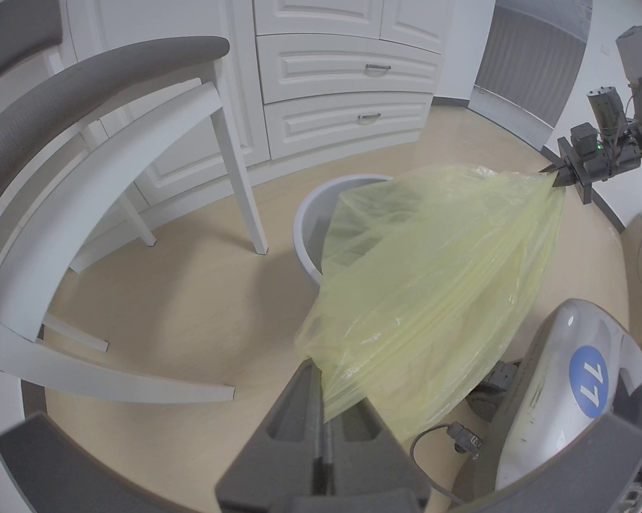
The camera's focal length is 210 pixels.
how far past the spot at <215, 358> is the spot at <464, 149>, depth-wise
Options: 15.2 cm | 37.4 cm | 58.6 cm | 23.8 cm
58.6 cm

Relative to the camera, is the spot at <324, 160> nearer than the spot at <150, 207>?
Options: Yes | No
No

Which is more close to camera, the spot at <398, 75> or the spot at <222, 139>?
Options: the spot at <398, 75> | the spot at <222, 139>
the spot at <222, 139>

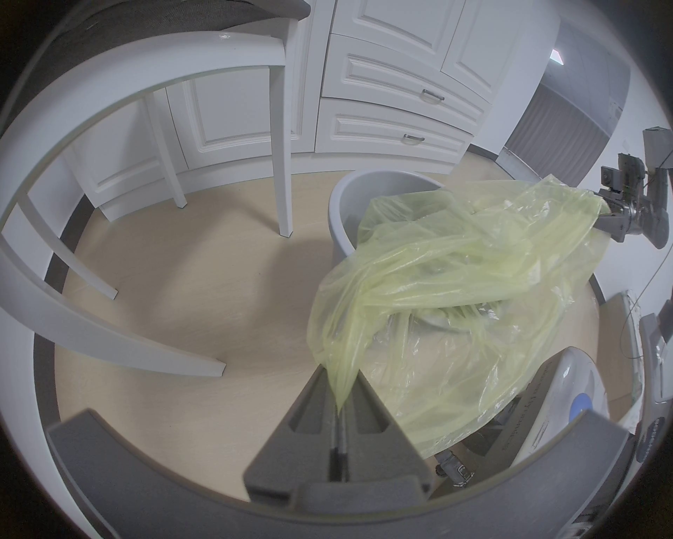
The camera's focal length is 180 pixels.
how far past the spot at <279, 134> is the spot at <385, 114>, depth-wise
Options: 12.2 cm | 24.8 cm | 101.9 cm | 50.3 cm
24.8 cm

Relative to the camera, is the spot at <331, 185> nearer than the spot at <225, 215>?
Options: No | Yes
No

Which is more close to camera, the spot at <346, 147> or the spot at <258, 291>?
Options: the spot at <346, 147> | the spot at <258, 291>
the spot at <258, 291>

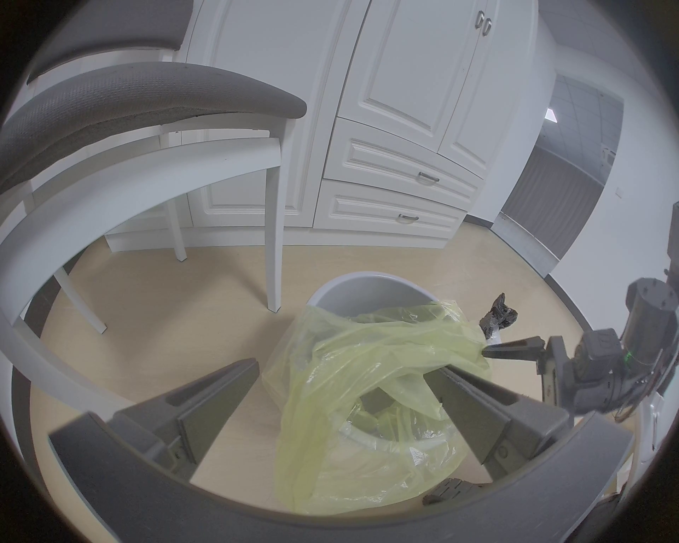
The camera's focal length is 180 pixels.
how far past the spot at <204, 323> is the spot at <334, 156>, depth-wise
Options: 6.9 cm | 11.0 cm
11.0 cm

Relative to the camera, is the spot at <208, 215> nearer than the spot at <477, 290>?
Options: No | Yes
Yes

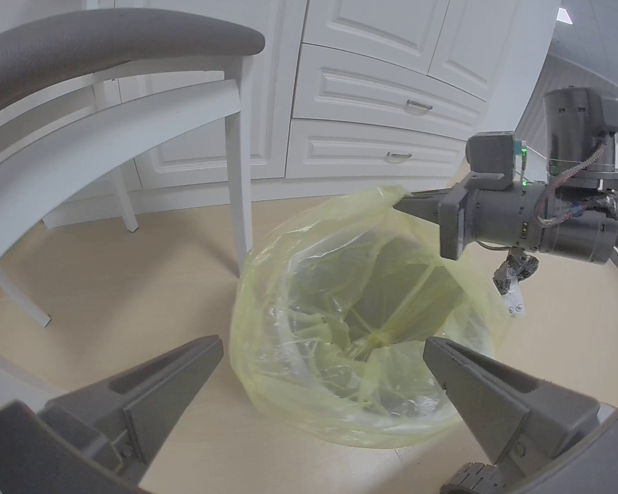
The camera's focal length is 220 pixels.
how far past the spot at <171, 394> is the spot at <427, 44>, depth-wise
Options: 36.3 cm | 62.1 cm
36.3 cm

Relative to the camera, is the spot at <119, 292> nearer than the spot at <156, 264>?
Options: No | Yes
Yes

